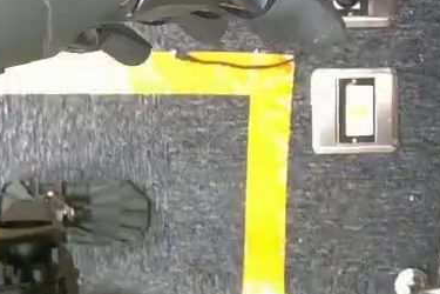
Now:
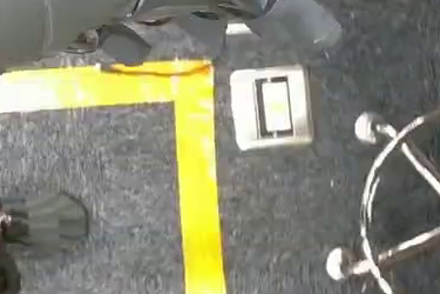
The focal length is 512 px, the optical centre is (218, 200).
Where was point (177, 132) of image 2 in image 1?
[250, 128]
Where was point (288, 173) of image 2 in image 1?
[364, 183]
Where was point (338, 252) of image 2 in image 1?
[410, 273]
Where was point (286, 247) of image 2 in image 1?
[353, 261]
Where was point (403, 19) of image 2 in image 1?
out of view
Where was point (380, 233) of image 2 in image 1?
out of view
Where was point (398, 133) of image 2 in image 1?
out of view
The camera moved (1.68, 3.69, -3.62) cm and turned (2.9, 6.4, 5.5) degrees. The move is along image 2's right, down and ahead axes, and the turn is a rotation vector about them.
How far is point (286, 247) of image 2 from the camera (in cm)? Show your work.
Same point in image 1: (353, 261)
Lens distortion: small
Corrected for the turn = (353, 261) rotated by (-2.9, -6.4, -5.5) degrees = (300, 275)
Parallax in y = 275 - 247 = 28 px
Pixels from centre = 275 - 200 = 75 px
Depth = (focal length · move down - pixels from centre · move ahead) / parallax = (512 · 3.69 - 75 · (-3.62)) / 28 = (1889.28 - (-271.5)) / 28 = 2160.78 / 28 = 77.2 cm
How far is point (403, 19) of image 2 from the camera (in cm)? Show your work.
Same point in image 1: out of view, so can't triangulate
Depth by eye ≈ 75.3 cm
